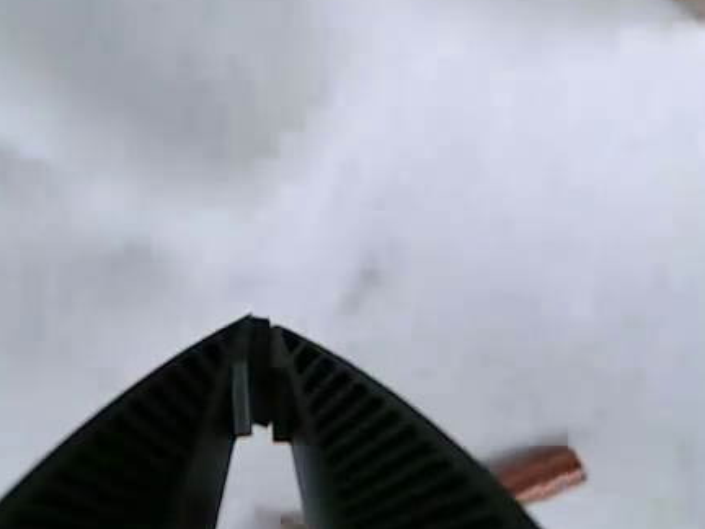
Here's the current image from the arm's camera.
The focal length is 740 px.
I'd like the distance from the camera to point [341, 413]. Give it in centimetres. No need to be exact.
About 11 centimetres.
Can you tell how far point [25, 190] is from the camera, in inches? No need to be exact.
Estimated at 6 inches.
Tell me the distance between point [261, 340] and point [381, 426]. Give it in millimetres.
Looks like 32 millimetres.
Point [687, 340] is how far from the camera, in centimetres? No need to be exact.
Around 17 centimetres.
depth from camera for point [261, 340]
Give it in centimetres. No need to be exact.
Depth: 13 centimetres.
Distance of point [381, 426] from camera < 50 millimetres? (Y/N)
N
